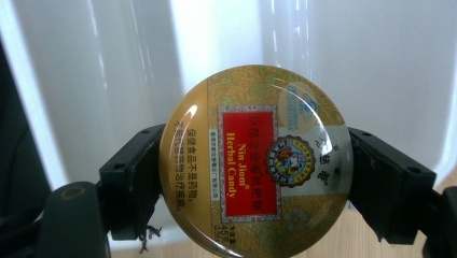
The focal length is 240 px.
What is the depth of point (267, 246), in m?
0.082
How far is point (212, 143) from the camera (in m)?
0.080
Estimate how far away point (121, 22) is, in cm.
19.7
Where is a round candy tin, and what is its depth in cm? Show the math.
Position in the image: (255, 148)
Opposite edges: (160, 161), (351, 161)
Size in the image = 351 - 160 = 191 px
True size: about 6.8 cm
Distance = focal length * true size / size in the image = 240 * 6.8 / 191 = 8.5 cm
